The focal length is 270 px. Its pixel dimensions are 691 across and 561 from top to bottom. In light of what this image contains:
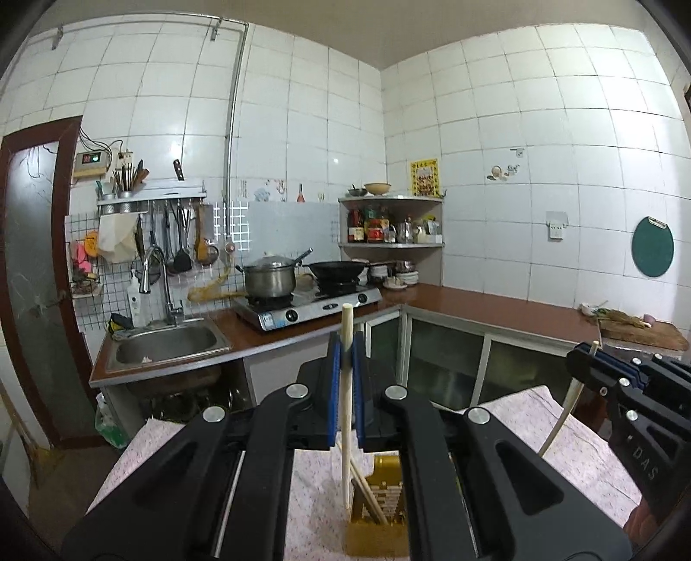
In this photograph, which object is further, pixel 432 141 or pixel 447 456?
pixel 432 141

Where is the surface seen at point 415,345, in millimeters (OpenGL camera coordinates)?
(411, -413, -1490)

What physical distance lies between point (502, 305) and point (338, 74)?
6.755 ft

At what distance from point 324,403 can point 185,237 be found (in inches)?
52.63

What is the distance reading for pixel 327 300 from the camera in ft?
4.116

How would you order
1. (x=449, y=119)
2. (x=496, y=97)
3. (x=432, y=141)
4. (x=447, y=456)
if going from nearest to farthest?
(x=447, y=456) < (x=496, y=97) < (x=449, y=119) < (x=432, y=141)

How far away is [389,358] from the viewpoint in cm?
151.0

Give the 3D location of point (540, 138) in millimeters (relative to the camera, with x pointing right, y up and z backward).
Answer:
(1213, 852, -1156)

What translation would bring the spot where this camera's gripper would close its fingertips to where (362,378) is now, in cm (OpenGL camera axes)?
(0.6, -0.1, 4.3)

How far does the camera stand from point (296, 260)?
3.751 feet

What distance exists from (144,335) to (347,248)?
143.6cm

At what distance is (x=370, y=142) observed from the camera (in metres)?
2.001

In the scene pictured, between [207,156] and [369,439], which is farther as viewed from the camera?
[207,156]

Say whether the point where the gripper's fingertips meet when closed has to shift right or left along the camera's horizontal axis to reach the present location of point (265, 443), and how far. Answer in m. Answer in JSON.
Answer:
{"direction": "left", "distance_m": 0.020}

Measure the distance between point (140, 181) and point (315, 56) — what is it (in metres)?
1.556

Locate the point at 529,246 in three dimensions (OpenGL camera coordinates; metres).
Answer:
(1.143, 0.181, -1.364)

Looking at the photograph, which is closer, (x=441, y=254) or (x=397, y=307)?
(x=397, y=307)

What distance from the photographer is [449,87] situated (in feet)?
5.053

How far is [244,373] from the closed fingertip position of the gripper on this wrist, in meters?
0.967

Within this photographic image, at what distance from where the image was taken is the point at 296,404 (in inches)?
2.89

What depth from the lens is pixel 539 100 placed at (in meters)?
1.076

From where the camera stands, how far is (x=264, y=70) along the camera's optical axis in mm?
1308

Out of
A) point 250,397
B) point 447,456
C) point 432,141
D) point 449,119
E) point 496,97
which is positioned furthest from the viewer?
point 432,141

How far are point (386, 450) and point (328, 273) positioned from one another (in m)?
1.350

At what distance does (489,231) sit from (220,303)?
5.613ft

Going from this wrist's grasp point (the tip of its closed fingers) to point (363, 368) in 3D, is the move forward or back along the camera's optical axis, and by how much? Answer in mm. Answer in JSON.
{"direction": "back", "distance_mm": 37}

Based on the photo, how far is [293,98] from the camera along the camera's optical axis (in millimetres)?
1492
